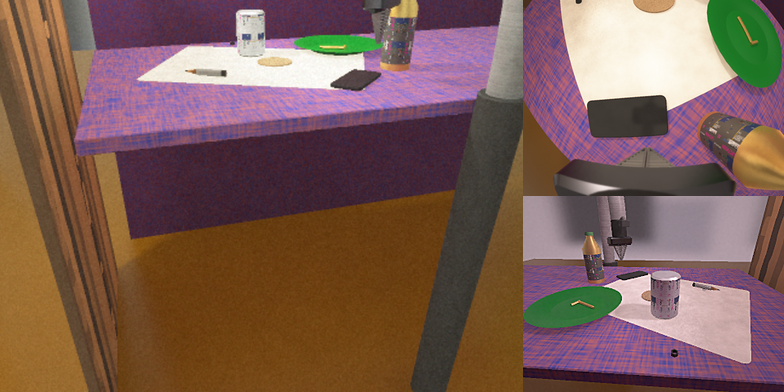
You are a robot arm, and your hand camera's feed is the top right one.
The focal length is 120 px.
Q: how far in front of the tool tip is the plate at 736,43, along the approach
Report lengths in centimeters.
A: I'd say 6.8 cm.
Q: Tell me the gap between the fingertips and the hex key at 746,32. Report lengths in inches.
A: roughly 12.1 in
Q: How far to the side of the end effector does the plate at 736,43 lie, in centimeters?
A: Something like 18.3 cm right.
